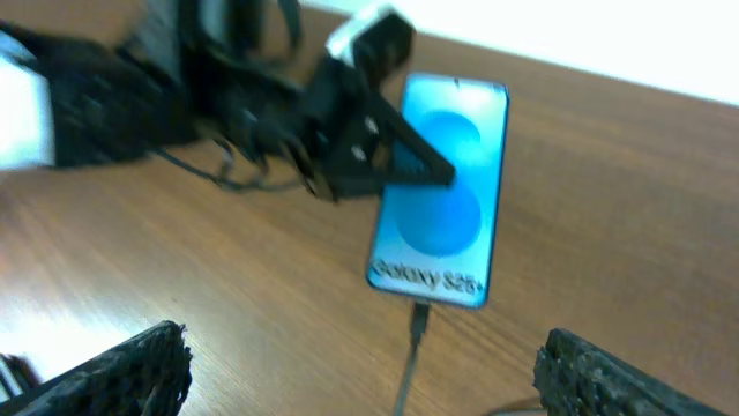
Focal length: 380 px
Question: which of the point at (94, 66) and the point at (673, 394) does the camera see from farther away
Answer: the point at (94, 66)

Question: From the viewpoint of this shot, is the point at (45, 154) under 0.093 meters away? Write 1 for yes and 0 for no.
Answer: 0

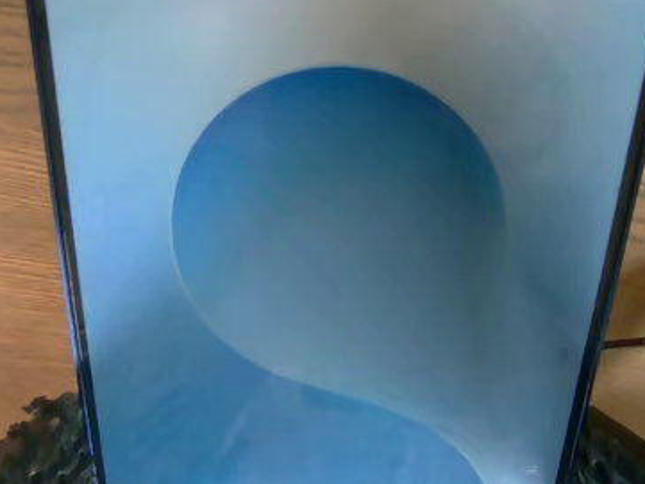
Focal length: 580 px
Question: From the viewpoint of this shot, is the point at (238, 186) under 0.1 meters away? Write 1 for yes and 0 for no.
Answer: 1

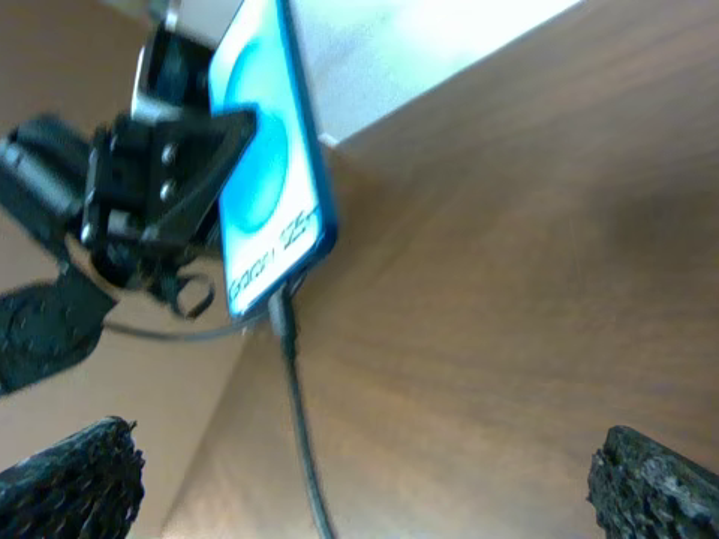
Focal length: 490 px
Question: From the viewpoint of this shot, is the point at (689, 177) under 0.2 meters away? Write 1 for yes and 0 for no.
Answer: 0

